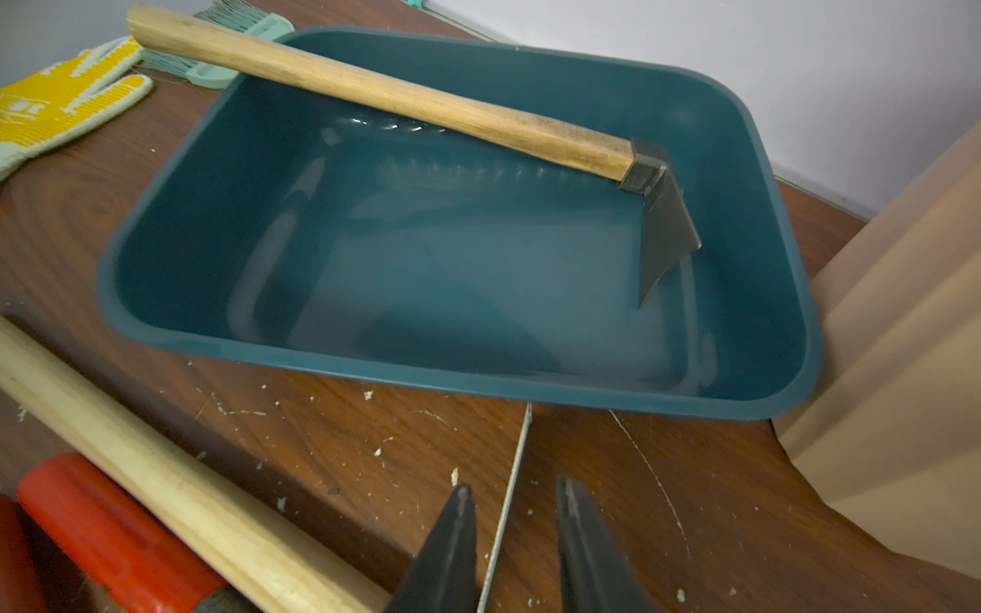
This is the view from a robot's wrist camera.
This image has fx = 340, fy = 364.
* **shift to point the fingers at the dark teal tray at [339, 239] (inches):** left 5.4, up 0.5
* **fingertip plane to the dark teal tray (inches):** 7.9
